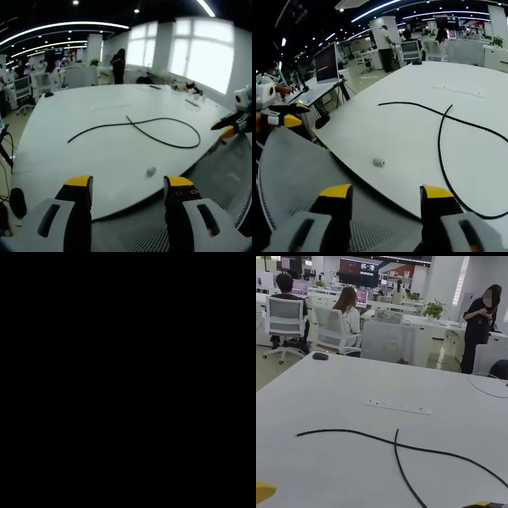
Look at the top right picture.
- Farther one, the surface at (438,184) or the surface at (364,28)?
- The surface at (364,28).
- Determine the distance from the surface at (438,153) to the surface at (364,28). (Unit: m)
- 6.34m.
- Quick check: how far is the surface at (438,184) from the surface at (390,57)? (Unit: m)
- 4.21m.
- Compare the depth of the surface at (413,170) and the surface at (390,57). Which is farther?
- The surface at (390,57).
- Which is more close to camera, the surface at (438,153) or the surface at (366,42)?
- The surface at (438,153).
